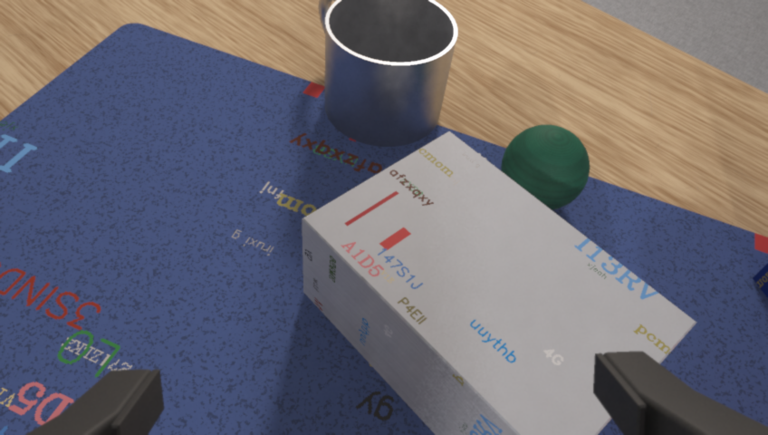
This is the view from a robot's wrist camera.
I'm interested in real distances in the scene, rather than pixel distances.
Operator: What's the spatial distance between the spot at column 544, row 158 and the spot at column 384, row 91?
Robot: 113 millimetres
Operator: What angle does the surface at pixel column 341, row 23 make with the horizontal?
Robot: 90 deg
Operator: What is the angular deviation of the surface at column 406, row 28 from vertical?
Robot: 0 deg
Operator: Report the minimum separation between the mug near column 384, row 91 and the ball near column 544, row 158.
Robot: 62 millimetres
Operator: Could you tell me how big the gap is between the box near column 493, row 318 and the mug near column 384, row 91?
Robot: 60 millimetres
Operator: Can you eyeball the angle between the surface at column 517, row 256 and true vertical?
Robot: 90 deg
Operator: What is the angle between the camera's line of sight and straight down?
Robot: 40 deg
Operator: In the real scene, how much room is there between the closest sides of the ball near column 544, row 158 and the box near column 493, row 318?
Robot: 36 millimetres
